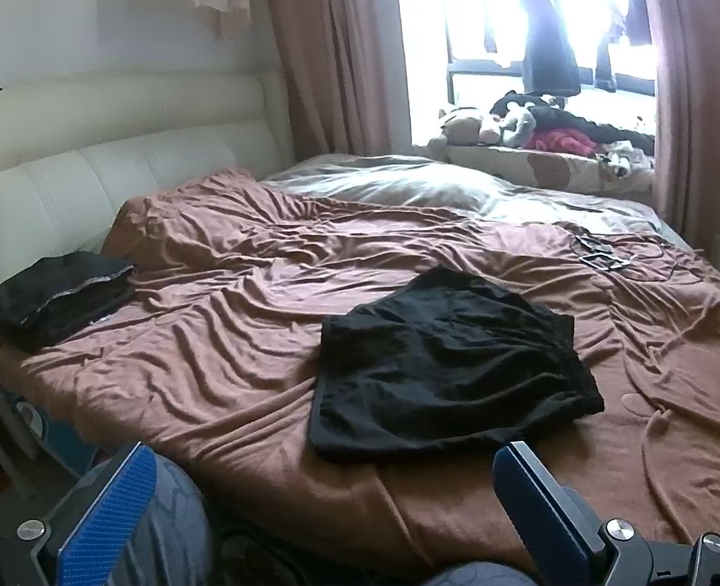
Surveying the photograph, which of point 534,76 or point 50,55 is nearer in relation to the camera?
point 50,55

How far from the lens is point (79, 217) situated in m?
1.023

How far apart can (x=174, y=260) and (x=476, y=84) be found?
2.026 meters

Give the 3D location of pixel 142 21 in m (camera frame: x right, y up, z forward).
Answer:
(-0.799, 1.086, 1.187)

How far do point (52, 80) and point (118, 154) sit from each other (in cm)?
37.5

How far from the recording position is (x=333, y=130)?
192.8cm

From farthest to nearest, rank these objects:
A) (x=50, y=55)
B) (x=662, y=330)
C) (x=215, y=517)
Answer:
(x=50, y=55)
(x=662, y=330)
(x=215, y=517)

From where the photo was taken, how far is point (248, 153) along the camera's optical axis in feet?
5.811

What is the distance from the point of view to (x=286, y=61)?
1.859 metres

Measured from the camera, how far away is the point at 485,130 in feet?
5.479

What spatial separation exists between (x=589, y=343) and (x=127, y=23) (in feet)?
5.633

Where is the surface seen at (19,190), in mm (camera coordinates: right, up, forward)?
(-939, 320, 848)

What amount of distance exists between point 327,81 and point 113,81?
102.1 centimetres

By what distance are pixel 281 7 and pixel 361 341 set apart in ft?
6.472

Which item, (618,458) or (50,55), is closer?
(618,458)

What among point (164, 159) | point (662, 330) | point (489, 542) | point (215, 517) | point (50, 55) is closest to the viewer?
point (489, 542)

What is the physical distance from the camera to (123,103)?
1187 mm

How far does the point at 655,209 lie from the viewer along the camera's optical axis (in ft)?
4.755

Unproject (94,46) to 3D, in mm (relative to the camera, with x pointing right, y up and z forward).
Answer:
(-885, 897, 1034)

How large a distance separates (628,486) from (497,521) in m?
0.142

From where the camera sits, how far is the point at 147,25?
1.215 metres

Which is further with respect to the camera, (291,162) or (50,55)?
(291,162)

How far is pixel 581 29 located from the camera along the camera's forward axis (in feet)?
5.564
